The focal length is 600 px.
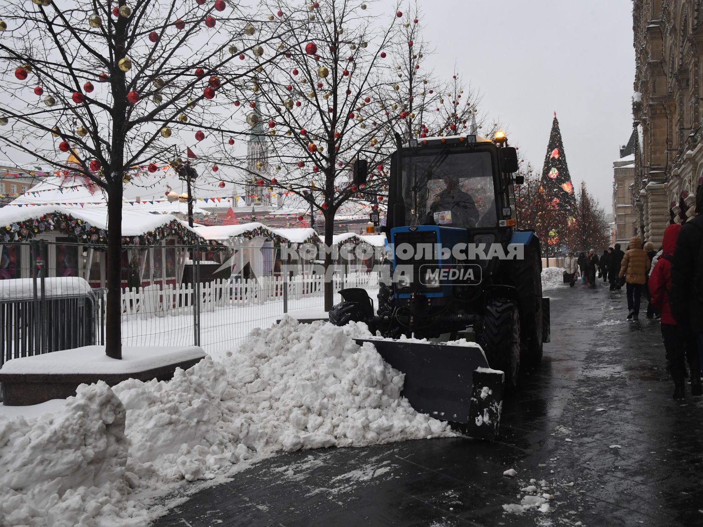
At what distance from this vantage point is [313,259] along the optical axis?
2166 centimetres

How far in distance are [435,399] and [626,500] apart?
6.11ft

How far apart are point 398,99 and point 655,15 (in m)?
29.7

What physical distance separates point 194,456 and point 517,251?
4393 millimetres

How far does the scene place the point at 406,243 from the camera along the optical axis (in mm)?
6304

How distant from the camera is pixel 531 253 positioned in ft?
24.8

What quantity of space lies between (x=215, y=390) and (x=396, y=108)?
8.01 m

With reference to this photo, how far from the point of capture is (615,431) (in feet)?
16.3

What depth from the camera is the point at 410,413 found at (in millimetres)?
5161

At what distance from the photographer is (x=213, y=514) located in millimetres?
3630

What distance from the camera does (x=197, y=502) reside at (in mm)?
3827

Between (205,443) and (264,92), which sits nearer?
(205,443)

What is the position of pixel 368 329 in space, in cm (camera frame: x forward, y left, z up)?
(640, -19, -71)

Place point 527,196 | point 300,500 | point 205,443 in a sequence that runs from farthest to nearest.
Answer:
point 527,196
point 205,443
point 300,500

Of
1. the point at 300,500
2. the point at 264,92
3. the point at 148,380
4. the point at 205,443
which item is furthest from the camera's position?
the point at 264,92

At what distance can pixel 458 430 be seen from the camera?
502cm

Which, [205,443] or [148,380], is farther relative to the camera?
[148,380]

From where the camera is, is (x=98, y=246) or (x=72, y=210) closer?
(x=98, y=246)

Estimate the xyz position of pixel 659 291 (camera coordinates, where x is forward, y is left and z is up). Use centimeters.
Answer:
(635, -332, -30)

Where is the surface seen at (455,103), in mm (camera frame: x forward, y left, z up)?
(15260, -2683, 4105)

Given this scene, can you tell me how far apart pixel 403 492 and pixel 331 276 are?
8766 mm

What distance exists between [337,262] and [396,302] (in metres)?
11.9

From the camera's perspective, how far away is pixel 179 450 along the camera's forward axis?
448 cm
